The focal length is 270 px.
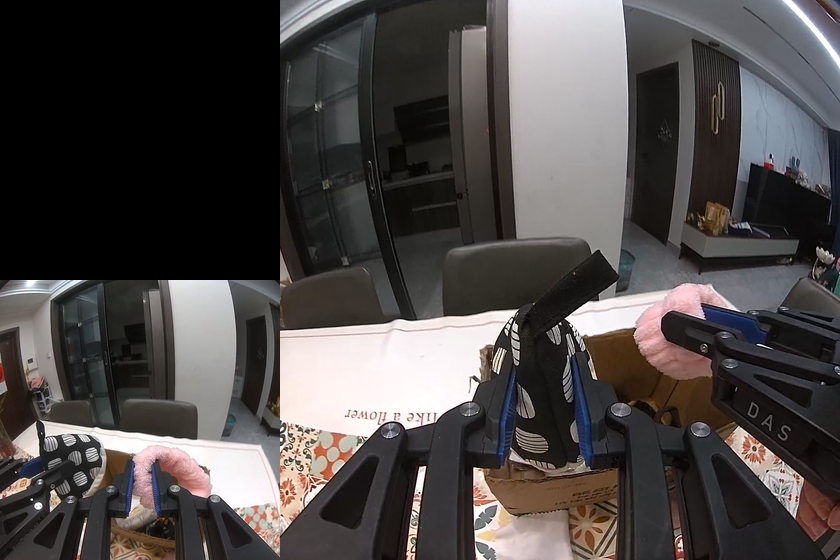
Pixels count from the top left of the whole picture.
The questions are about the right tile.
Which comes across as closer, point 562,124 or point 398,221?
point 562,124

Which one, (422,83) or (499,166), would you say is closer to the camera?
(499,166)

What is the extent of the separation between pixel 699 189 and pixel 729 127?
0.782 meters

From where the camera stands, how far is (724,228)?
7.075 ft

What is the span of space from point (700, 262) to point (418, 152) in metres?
3.535

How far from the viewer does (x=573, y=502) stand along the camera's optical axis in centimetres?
19.8

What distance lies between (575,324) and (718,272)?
2408 mm

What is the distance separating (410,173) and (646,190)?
3054 mm

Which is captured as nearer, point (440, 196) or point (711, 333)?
point (711, 333)

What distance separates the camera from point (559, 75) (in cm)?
98.6

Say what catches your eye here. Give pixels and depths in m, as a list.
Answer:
- cardboard box (616,348): 0.291 m
- oven mitt (542,379): 0.092 m

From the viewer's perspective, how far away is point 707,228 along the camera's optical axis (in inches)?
85.60

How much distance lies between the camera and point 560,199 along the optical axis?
130.8cm

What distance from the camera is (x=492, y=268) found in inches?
23.99

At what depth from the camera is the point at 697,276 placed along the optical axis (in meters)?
2.242

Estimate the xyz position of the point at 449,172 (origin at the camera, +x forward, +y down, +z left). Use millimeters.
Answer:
(2739, -1273, 1274)

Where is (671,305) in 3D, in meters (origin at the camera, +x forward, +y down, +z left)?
(0.152, 0.015, -0.068)

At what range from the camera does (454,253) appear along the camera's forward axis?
59.0 cm
